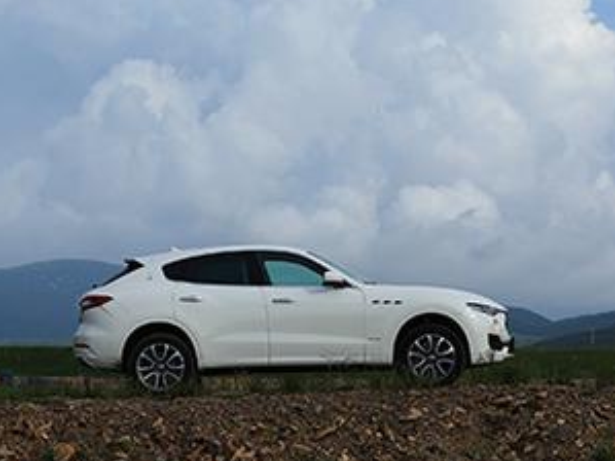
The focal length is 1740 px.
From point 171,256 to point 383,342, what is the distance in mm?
3038

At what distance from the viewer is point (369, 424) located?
20.2 m

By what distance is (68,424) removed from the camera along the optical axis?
773 inches

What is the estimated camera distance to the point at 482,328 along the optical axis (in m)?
22.6

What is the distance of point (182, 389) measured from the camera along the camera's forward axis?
21.7 m

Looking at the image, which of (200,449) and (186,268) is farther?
(186,268)

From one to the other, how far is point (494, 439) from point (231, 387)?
3.60 meters

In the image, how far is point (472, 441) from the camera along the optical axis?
2022 cm

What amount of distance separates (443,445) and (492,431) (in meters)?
0.80

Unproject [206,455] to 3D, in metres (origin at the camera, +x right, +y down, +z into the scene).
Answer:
(-1.11, 2.47, 19.23)

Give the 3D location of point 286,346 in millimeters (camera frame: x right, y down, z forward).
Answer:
(-266, 1503, 22649)

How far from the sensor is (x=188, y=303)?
2258 cm

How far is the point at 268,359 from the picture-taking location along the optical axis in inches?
891

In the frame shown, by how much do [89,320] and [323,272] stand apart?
10.2 feet

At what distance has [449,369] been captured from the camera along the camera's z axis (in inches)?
895

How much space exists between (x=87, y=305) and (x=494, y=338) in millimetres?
5319

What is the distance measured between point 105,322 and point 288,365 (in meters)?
2.44

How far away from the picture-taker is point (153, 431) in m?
19.6

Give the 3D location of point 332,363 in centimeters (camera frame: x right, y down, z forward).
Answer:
(32, 172, 2269)
